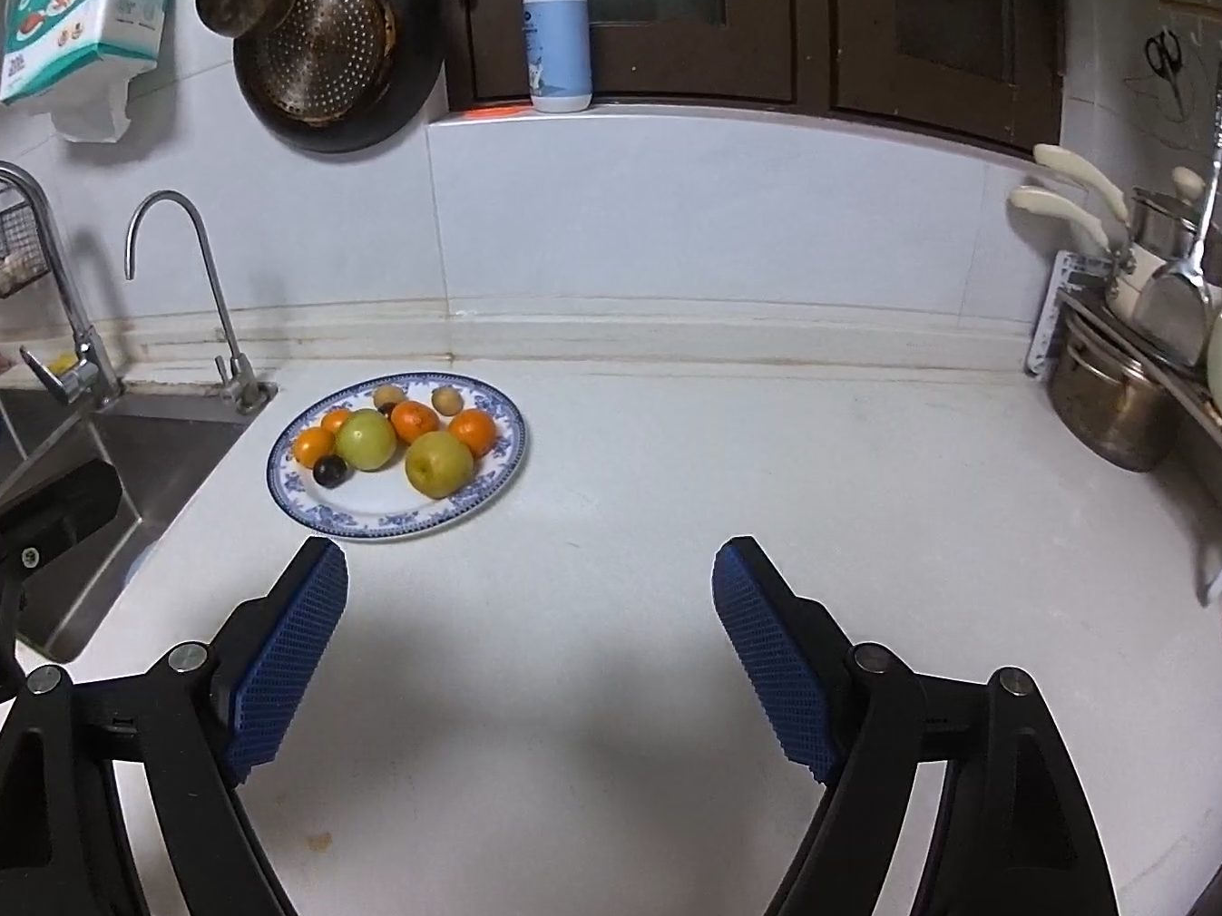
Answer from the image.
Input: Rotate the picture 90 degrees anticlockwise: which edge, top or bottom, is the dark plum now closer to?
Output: bottom
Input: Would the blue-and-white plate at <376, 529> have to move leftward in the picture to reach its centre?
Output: no
